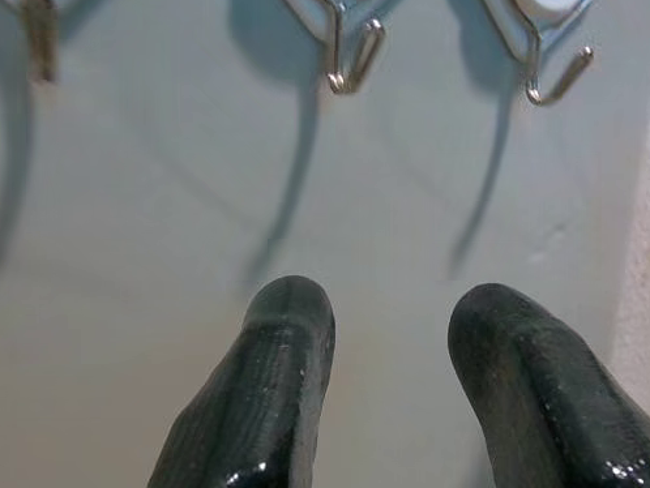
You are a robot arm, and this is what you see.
What's the camera depth reading for the point at (363, 86)? 12.8 centimetres
Let me know how far beyond the point at (548, 322) the point at (206, 165) sits along the viewing direction. 4.0 centimetres
What is the distance between the camera and the point at (201, 124)? 11.5 centimetres
Report the point-to-point distance between the point at (189, 128) and the point at (206, 165). 0.8 centimetres
Is the point at (238, 381) nearer the camera than the point at (490, 142), or is it the reverse? the point at (238, 381)
How far away does the point at (189, 128) sit from the point where this was shot? 11.5 centimetres
